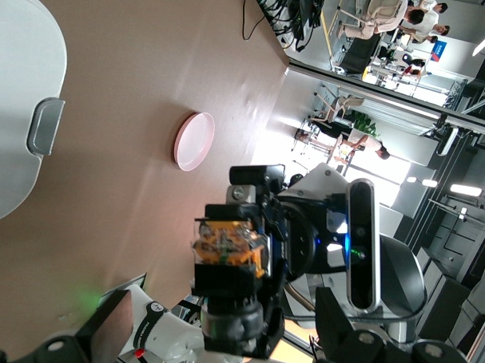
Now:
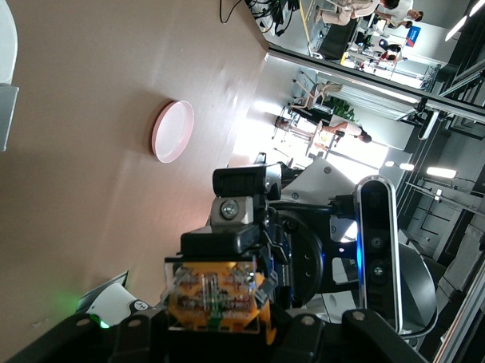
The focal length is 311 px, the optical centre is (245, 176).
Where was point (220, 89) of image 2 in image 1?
[240, 102]
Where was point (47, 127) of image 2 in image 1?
[81, 134]
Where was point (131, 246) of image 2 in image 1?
[150, 250]
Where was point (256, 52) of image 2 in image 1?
[277, 67]
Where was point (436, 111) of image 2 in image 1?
[456, 127]
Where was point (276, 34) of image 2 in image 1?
[296, 50]
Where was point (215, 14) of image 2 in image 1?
[238, 32]
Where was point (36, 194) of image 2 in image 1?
[68, 195]
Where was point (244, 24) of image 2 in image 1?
[266, 40]
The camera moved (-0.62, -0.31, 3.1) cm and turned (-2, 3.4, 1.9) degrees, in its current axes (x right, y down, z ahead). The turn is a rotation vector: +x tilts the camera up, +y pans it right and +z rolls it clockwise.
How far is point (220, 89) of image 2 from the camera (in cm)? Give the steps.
Match in image 1: (240, 102)
Lens distortion: small
Corrected for the turn = (240, 102) rotated by (2, -3.4, -1.9) degrees = (219, 91)
Parallax in y = 91 - 89 = 2 px, too small to triangulate
Depth ≈ 108.1 cm
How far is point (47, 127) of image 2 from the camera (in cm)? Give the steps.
Match in image 1: (81, 134)
Lens distortion: small
Corrected for the turn = (81, 134) rotated by (2, -3.4, -1.9) degrees = (54, 127)
Parallax in x = 54 - 47 = 7 px, too small to triangulate
Depth ≈ 50.7 cm
